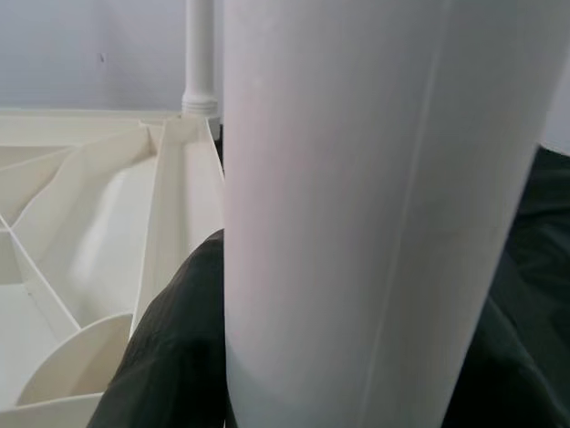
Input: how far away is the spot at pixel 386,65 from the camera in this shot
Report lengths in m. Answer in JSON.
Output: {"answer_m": 0.041}
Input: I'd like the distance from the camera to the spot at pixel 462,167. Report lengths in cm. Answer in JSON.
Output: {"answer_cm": 4.6}
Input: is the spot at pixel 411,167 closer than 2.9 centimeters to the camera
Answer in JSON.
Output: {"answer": false}
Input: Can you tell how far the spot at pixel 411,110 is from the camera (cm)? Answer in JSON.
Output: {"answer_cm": 4.2}
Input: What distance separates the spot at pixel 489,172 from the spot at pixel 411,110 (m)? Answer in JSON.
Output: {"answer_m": 0.014}
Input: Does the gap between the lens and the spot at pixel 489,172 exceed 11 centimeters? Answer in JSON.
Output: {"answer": false}
